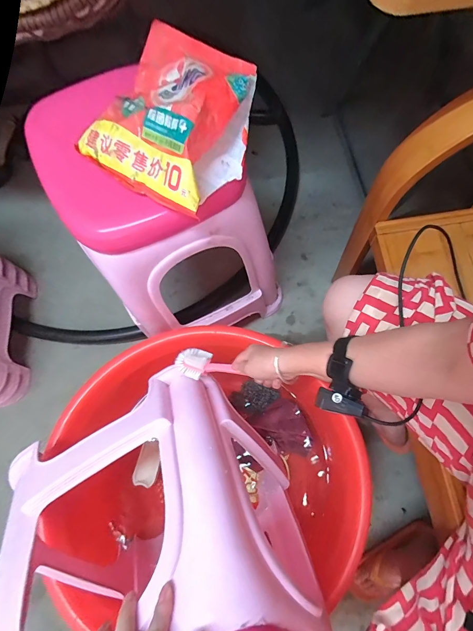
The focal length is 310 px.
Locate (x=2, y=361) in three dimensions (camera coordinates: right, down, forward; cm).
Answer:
(-56.2, 12.9, 84.1)

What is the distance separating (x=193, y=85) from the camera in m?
0.456

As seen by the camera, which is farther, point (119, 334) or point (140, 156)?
point (119, 334)

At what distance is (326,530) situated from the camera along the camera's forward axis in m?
0.631

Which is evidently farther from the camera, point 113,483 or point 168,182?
point 113,483

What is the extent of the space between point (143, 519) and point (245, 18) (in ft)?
6.246

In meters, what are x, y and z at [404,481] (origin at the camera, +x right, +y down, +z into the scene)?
(0.447, 0.443, 0.694)

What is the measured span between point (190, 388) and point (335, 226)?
70.2 cm

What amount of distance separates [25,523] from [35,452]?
5.58 inches

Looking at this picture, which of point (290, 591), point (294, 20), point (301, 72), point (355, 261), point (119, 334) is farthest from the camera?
point (301, 72)

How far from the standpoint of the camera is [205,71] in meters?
0.481

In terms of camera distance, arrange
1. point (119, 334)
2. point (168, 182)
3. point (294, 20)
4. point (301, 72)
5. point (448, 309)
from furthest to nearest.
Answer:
point (301, 72) → point (294, 20) → point (119, 334) → point (168, 182) → point (448, 309)

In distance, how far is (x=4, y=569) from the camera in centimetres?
41.1

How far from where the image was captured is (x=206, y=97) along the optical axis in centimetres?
43.7

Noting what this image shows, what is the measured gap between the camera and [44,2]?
0.492 m

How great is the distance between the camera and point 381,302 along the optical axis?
1.352 feet

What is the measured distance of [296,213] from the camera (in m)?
0.995

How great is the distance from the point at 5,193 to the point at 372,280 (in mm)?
1154

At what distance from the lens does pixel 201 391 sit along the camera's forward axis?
0.581 m

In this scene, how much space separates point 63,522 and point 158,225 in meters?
0.595

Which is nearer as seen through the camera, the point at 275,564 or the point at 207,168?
the point at 275,564

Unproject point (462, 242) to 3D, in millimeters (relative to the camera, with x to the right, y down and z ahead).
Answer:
(425, -130, 533)

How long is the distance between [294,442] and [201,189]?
1.918 feet
